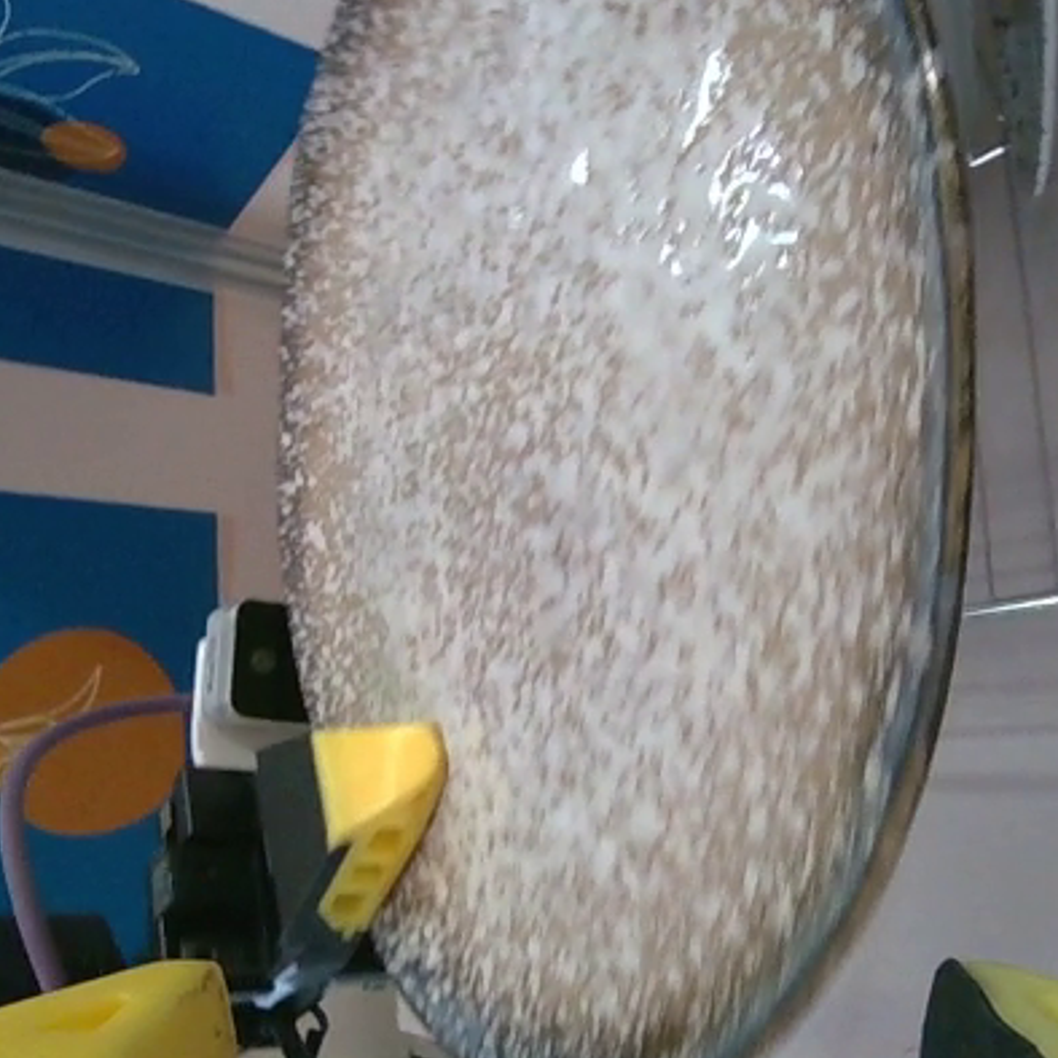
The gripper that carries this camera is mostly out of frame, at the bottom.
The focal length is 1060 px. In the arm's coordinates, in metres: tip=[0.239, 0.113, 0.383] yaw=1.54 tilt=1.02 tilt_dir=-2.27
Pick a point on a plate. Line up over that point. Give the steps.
Plate: pixel (627, 476)
Where the gripper would land: right of the image
Offset right in the image ≈ -0.077 m
Offset up in the image ≈ 0.074 m
Image right, in the arm's axes = (cos(yaw), sin(yaw)) = (cos(1.54), sin(1.54)) = (0.031, 1.000)
Image up, in the arm's axes = (-sin(yaw), cos(yaw)) = (-1.000, 0.031)
Move = offset right · image right + offset up · image up = -0.077 · (0.031, 1.000) + 0.074 · (-1.000, 0.031) = (-0.076, -0.075) m
New position = tip + move = (0.239, 0.113) + (-0.076, -0.075) = (0.163, 0.038) m
Distance to move = √((-0.076)² + (-0.075)²) = 0.107 m
Lined up before the move (within 0.02 m)? 0.107 ≥ 0.02, so no
